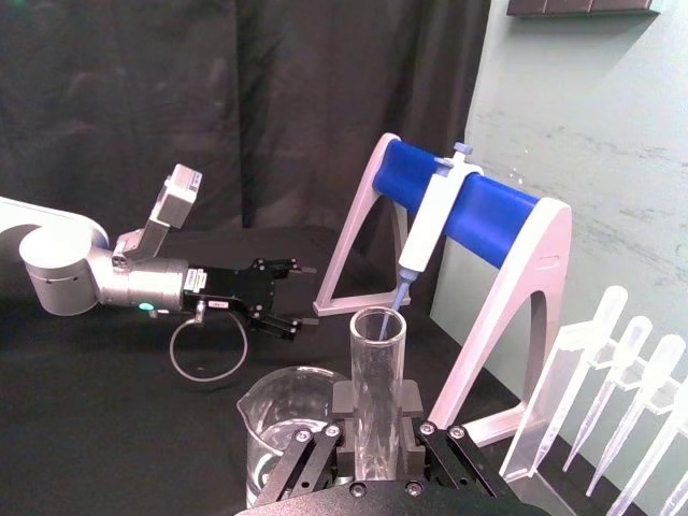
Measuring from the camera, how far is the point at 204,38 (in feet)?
2.324

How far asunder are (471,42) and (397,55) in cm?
14.2

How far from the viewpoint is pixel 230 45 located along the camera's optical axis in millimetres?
730

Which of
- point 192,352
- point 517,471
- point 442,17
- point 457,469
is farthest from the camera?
point 442,17

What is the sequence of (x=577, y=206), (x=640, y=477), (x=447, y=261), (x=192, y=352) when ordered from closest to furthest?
(x=640, y=477) → (x=192, y=352) → (x=577, y=206) → (x=447, y=261)

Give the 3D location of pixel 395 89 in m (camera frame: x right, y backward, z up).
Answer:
(0.107, -0.867, 0.348)

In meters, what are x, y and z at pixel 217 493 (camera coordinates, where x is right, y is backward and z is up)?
(-0.112, -0.374, -0.210)

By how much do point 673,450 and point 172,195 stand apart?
2.624ft

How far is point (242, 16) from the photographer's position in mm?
721

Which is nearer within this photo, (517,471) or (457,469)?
(457,469)

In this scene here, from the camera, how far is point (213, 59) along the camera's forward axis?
0.730m

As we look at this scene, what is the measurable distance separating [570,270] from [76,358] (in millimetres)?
793

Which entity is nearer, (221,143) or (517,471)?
(517,471)

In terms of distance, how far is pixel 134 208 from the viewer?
80.1 cm

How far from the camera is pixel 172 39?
0.691 metres

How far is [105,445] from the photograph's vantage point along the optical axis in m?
0.404

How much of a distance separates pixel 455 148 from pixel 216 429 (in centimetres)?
37.2

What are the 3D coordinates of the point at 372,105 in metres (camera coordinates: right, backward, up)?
(0.061, -0.876, 0.317)

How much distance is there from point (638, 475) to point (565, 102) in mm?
626

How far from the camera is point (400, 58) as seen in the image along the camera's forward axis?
838 mm

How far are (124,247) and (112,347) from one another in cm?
18.0

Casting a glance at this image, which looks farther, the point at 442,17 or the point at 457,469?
the point at 442,17

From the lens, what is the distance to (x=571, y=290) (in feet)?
2.559
